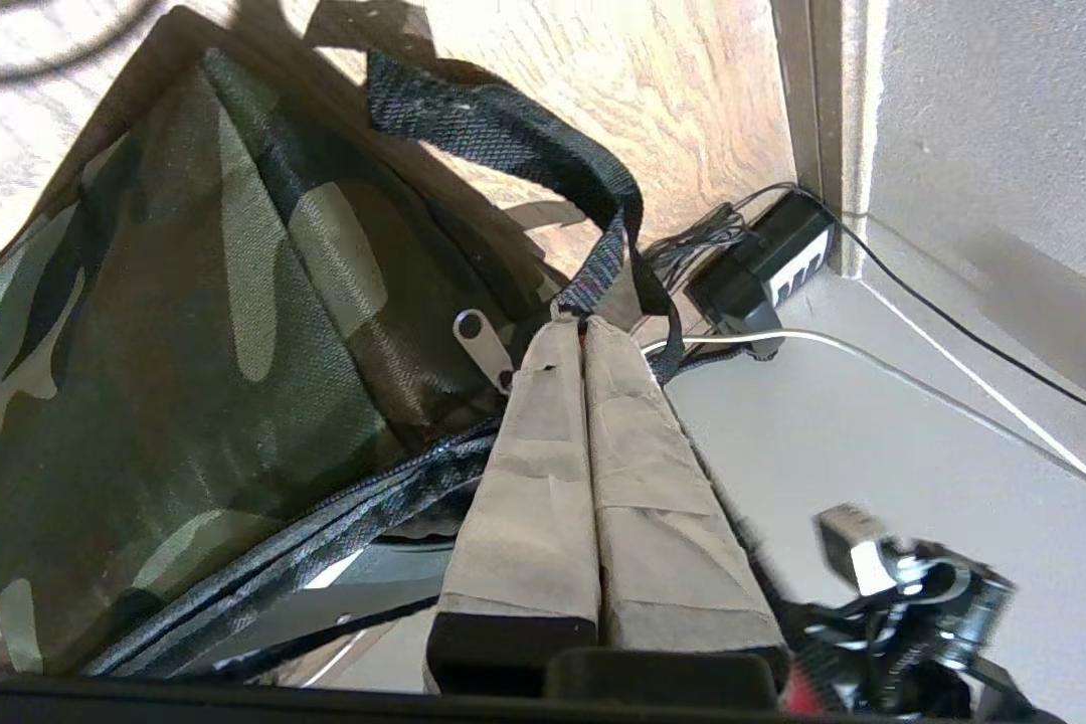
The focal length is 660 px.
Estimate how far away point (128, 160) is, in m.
0.223
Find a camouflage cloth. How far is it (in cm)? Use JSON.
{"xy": [197, 360], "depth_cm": 20.1}
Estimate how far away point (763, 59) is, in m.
0.459
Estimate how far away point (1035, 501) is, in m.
0.690
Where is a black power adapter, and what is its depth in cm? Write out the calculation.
Location: (751, 278)
Edges: (711, 323), (831, 218)
Apparent size = sqrt((831 - 711)^2 + (323 - 218)^2) = 159 px
Physical size ≈ 15.1 cm
Depth = focal length * physical size / apparent size = 660 * 15.1 / 159 = 62.7 cm
